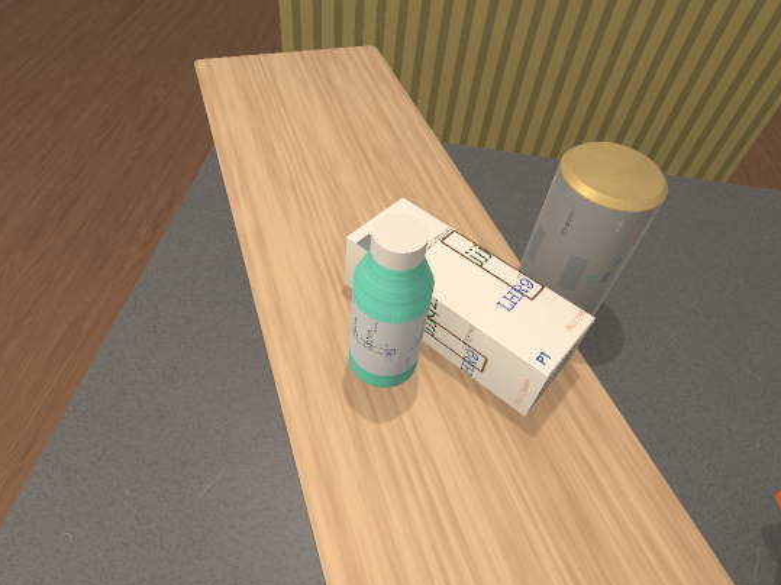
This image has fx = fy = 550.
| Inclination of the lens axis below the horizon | 49° |
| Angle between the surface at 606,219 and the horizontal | 90° |
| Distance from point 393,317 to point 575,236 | 5.1 inches |
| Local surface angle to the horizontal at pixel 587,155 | 0° |
